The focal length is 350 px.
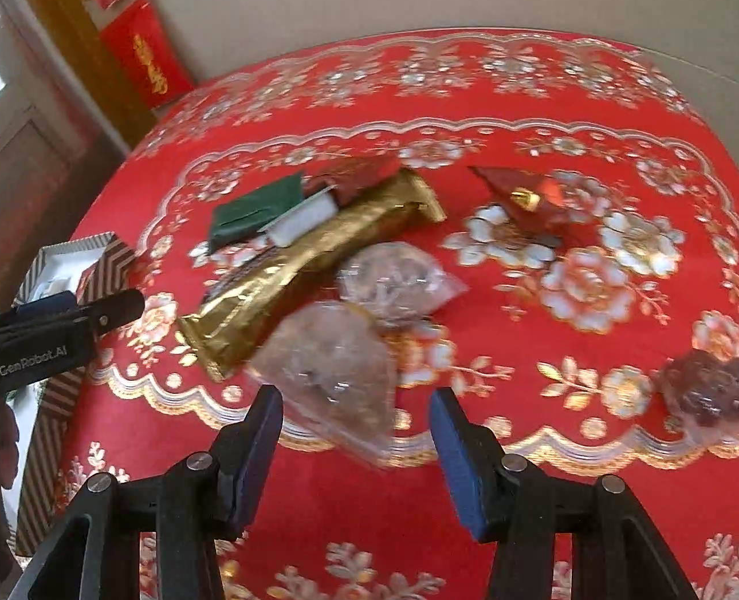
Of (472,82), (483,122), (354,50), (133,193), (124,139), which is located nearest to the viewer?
(483,122)

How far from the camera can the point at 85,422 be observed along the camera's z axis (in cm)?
20.8

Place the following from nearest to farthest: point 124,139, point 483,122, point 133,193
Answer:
point 483,122 < point 133,193 < point 124,139

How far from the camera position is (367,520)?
5.69 inches

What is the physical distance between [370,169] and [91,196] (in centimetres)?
72.6

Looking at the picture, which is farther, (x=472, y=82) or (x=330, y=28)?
(x=330, y=28)

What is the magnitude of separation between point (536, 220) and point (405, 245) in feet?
0.249

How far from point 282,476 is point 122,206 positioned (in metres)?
0.402

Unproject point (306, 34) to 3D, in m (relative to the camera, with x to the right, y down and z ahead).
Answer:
(-0.102, -0.462, 0.478)

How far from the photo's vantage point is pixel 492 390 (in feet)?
0.537

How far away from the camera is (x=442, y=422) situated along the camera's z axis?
0.102 m

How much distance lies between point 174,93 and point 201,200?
507 mm

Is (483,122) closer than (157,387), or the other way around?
(157,387)

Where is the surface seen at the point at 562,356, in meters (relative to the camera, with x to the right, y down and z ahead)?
(0.101, 0.028, 0.163)

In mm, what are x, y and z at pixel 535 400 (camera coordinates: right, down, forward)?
(82, 49, 156)

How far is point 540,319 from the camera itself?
0.576 ft

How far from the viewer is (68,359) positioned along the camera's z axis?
10.4 cm

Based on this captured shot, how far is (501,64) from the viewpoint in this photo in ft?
1.084

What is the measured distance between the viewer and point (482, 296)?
0.628 ft

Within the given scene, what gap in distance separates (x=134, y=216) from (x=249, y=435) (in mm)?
374

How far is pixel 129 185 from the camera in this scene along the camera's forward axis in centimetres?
39.6

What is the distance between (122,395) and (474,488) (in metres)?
0.256

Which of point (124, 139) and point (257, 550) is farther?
point (124, 139)
